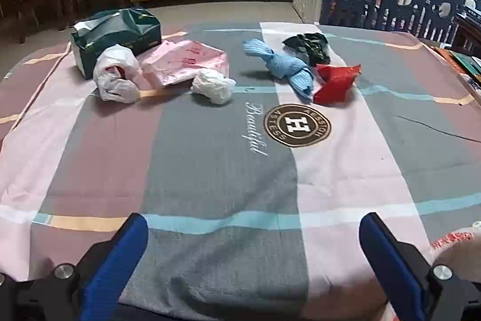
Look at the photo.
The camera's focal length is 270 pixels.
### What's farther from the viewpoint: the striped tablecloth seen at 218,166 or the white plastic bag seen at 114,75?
The white plastic bag is farther.

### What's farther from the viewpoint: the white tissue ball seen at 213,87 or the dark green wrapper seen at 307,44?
The dark green wrapper is farther.

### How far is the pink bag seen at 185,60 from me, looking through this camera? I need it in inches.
Its depth is about 14.6in.

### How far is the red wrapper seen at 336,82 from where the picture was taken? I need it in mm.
It's 347mm away.

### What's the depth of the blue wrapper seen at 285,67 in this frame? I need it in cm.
38.3cm from the camera.

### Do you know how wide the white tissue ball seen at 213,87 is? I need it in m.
I'd say 0.038m.

